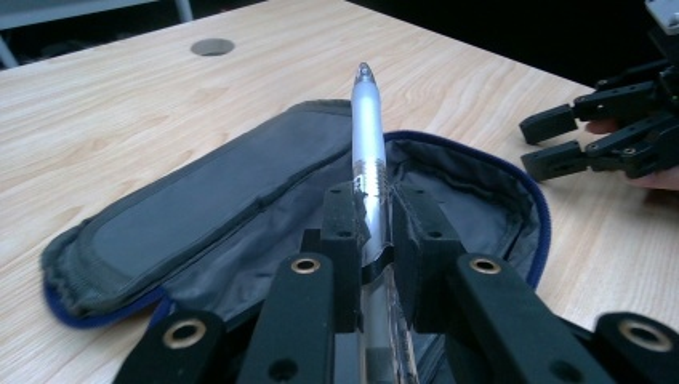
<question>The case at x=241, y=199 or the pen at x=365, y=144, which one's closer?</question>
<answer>the pen</answer>
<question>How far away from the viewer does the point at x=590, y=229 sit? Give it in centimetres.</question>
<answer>about 24.3 centimetres</answer>
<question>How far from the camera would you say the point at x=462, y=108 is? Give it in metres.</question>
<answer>about 0.345 metres</answer>
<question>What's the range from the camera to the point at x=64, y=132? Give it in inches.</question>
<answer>about 11.3 inches</answer>
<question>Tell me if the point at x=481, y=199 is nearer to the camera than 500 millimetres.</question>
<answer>yes</answer>
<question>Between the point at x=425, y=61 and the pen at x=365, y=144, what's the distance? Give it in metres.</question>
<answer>about 0.339 metres</answer>
